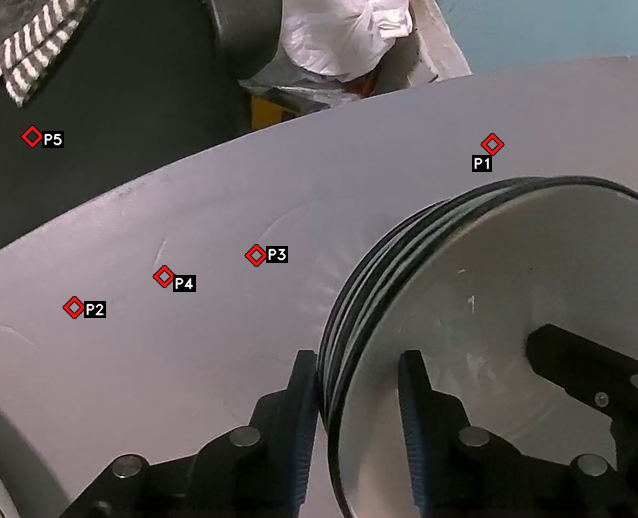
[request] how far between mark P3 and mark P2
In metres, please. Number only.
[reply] 0.085
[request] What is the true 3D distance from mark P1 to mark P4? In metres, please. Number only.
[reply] 0.152
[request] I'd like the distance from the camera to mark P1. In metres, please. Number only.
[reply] 0.161
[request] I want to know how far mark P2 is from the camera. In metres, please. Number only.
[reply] 0.146
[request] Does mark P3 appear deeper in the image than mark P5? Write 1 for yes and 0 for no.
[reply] 0
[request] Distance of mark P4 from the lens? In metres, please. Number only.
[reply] 0.150
